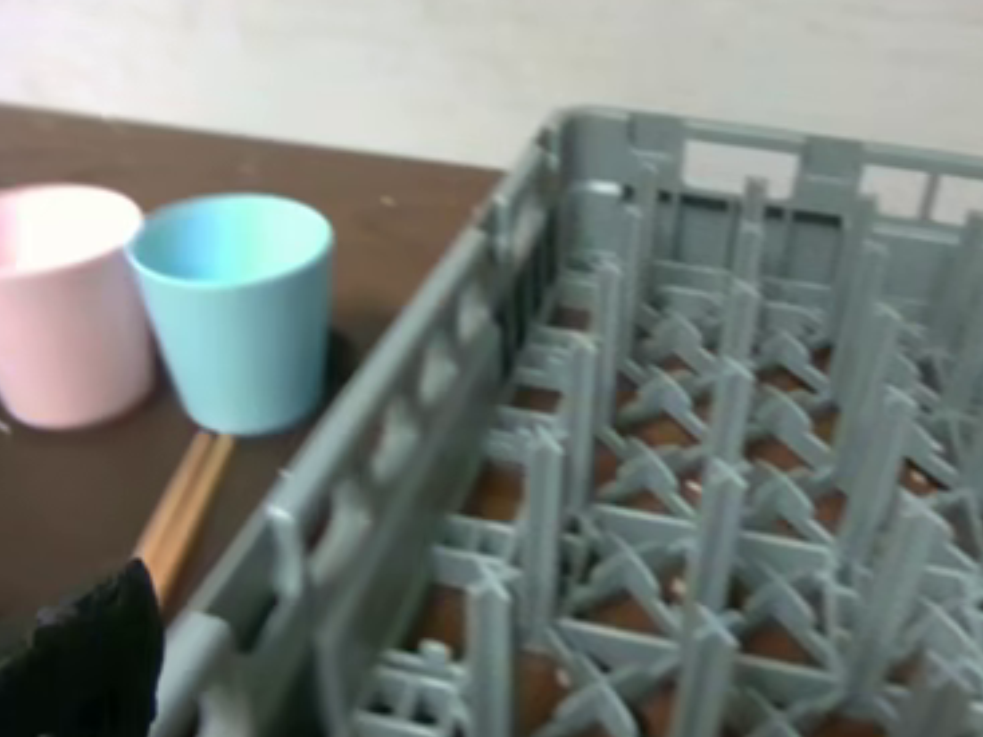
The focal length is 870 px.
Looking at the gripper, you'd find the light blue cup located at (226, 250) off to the left in this shot.
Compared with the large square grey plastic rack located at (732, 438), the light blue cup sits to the left in the photo.
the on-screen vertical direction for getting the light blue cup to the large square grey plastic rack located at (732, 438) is down
